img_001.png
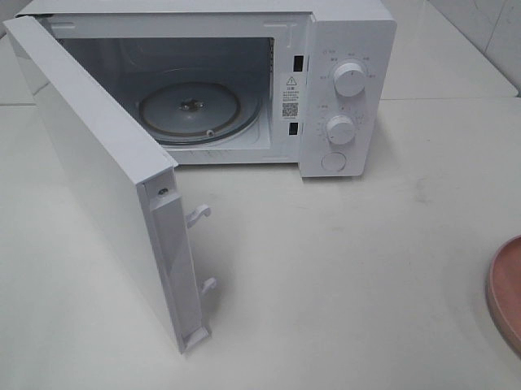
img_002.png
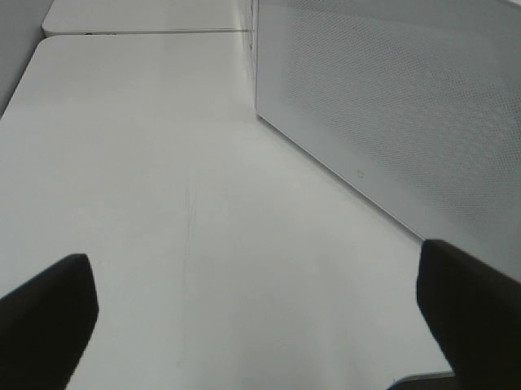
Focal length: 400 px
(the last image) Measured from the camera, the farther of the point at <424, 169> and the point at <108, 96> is the point at <108, 96>.
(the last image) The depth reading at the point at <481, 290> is 9 centimetres.
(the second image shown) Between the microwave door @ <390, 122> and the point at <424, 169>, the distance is 5 centimetres.
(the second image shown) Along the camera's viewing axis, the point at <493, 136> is 30 centimetres out.
